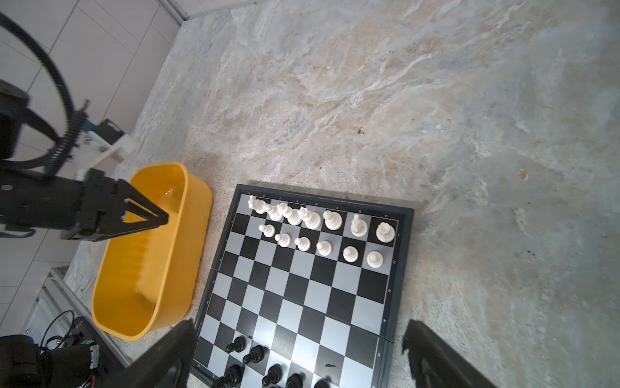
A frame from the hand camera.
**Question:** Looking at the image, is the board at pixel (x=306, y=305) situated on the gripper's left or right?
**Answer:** Right

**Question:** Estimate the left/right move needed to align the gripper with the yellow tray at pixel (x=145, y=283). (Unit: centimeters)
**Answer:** Left by 27.4 cm

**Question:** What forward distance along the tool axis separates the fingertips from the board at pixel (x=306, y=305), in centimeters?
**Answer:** 11.6 cm

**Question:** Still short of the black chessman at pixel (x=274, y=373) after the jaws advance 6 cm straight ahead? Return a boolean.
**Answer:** True

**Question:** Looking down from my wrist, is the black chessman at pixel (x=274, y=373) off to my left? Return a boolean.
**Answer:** True

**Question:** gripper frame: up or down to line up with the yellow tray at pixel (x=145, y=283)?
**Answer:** Down

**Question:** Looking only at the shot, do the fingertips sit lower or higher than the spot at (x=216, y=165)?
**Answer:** Lower

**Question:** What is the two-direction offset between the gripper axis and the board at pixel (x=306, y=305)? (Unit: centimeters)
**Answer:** Right by 1.2 cm and down by 11.8 cm

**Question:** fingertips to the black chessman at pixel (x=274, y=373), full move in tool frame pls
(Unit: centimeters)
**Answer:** Left by 2.4 cm, down by 17.3 cm and forward by 7.7 cm

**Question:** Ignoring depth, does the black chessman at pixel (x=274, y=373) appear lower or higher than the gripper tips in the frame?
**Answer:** Lower

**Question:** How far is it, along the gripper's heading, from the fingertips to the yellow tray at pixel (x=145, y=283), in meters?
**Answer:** 0.237 m

